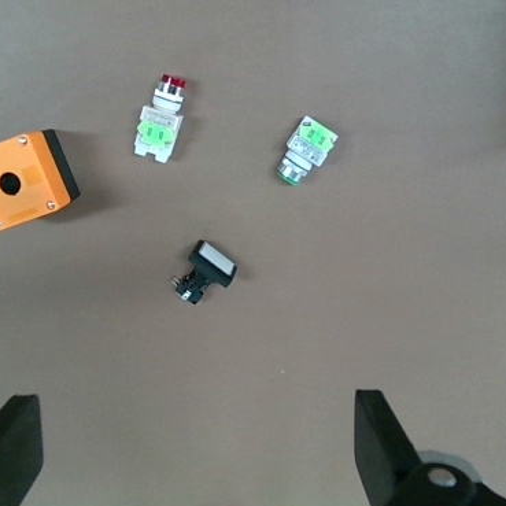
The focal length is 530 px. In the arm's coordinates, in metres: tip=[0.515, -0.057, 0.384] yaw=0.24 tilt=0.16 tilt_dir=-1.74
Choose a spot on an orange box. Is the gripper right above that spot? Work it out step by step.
Orange box: pixel (21, 177)
Where the gripper would land: (248, 175)
Error right in the picture ≈ -0.210 m
Error up in the picture ≈ 0.013 m
Picture right, in the arm's axes = (cos(yaw), sin(yaw)) = (cos(0.24), sin(0.24)) = (0.971, 0.238)
Picture up, in the arm's axes = (-sin(yaw), cos(yaw)) = (-0.238, 0.971)
Move = error right × picture right + error up × picture up = -0.210 × (0.971, 0.238) + 0.013 × (-0.238, 0.971) = (-0.207, -0.037) m
New position = tip + move = (0.515, -0.057) + (-0.207, -0.037) = (0.308, -0.094) m
Length of the move = √((-0.207)² + (-0.037)²) = 0.210 m
Lined up (within 0.02 m)? 0.210 ≥ 0.02, so no
